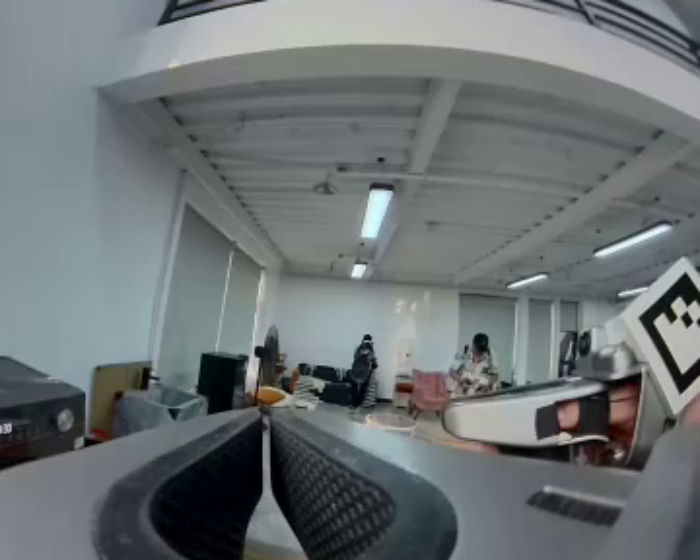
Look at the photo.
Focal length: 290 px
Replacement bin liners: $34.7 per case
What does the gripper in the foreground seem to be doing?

Gripping a thin pale object

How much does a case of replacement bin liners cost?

$34.7

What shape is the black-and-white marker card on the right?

Square, tilted on its corner

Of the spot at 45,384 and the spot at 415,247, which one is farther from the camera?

spot at 415,247

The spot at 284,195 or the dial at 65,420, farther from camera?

spot at 284,195

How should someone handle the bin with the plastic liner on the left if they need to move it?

Hold it by the rim with both hands and keep it upright so nothing spills out.

